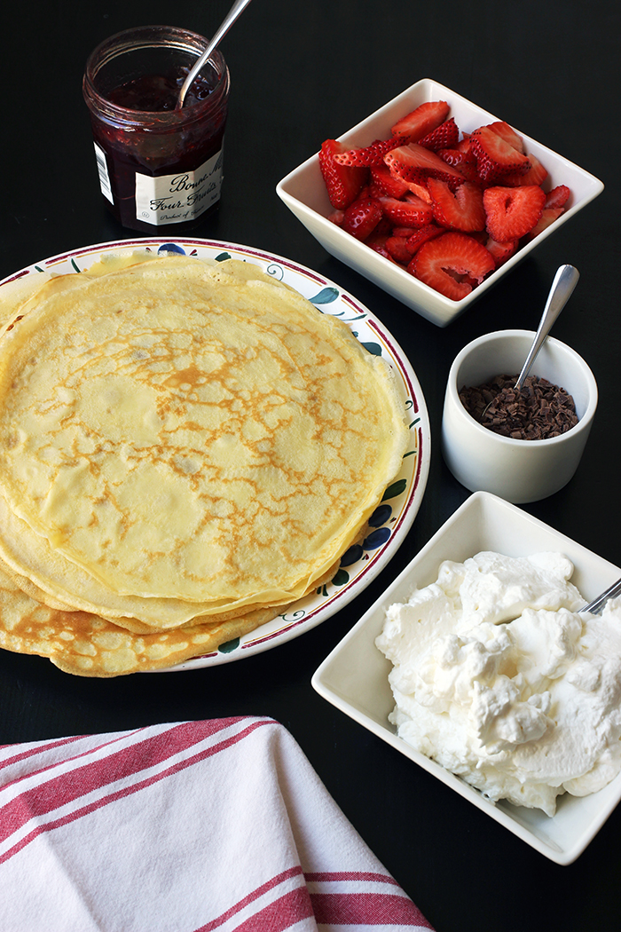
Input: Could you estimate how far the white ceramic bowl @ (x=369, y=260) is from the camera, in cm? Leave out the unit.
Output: 62.0
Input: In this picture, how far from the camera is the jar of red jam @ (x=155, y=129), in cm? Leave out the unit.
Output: 59.9
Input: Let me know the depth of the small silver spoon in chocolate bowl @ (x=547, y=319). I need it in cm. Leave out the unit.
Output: 57.2
